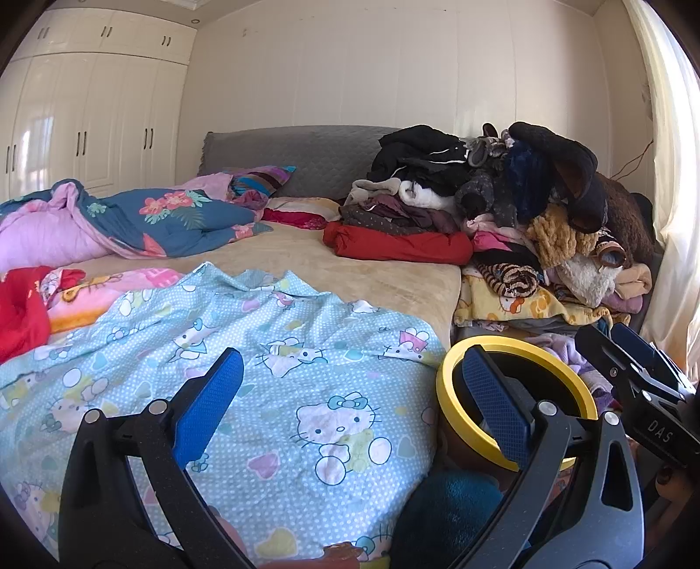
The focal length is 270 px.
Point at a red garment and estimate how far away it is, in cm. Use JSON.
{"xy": [351, 241], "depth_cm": 90.7}
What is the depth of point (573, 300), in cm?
73.7
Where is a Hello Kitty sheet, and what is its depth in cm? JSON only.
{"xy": [317, 455], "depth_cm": 22.8}
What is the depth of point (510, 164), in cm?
80.3
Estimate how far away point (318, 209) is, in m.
1.419
